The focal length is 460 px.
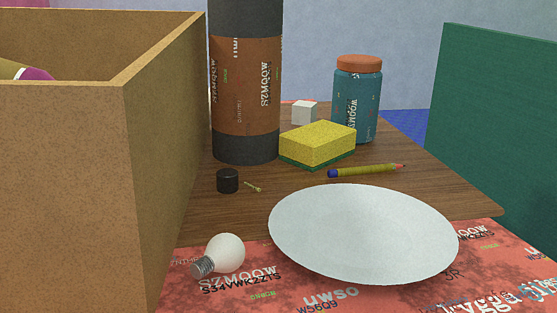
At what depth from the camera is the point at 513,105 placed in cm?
76.2

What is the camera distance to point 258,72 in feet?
1.708

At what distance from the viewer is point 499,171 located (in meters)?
0.807

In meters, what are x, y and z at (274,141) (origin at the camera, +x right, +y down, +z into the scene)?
(-0.005, -0.019, 0.573)

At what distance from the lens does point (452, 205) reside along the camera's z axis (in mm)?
484

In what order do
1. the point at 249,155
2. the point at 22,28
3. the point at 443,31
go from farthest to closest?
1. the point at 443,31
2. the point at 22,28
3. the point at 249,155

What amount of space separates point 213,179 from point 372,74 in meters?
0.251

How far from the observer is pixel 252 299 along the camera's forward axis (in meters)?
0.341

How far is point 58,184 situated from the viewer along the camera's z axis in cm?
26.4

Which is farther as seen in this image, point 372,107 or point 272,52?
point 372,107

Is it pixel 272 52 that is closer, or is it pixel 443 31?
pixel 272 52

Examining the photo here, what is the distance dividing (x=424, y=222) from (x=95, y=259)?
0.951 feet

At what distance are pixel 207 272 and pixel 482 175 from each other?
0.664 m

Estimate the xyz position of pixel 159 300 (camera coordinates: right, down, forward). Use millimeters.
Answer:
(-89, 107, 338)

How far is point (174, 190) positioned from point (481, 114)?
2.113 feet

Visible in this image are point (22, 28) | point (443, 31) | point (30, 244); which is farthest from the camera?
point (443, 31)

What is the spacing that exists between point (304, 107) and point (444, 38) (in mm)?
390

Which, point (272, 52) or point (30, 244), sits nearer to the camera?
point (30, 244)

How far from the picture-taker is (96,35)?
23.93 inches

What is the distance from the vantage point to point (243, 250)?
364 mm

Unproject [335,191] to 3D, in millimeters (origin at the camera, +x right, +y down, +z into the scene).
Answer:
(60, 37, 476)

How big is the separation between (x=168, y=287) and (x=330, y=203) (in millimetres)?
185

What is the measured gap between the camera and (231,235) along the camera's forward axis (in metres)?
0.365
